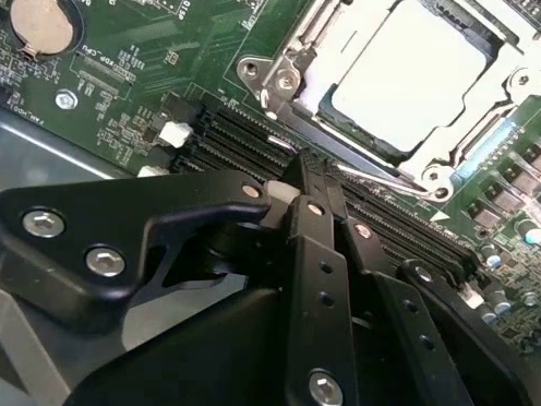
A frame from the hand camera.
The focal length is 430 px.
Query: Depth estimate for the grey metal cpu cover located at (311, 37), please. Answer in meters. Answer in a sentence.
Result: The range from the camera to the grey metal cpu cover located at (311, 37) is 0.143m.
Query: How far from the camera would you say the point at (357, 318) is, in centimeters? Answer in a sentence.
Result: Looking through the camera, the point at (357, 318) is about 9.9cm away.
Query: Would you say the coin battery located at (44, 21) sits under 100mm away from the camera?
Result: nope
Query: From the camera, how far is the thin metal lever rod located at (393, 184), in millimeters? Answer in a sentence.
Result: The camera sees the thin metal lever rod located at (393, 184) at a depth of 177mm.
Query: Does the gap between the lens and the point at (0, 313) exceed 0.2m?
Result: nope
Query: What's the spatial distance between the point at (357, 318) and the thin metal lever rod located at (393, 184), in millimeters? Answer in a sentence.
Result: As the crow flies, the point at (357, 318) to the thin metal lever rod located at (393, 184) is 91mm.
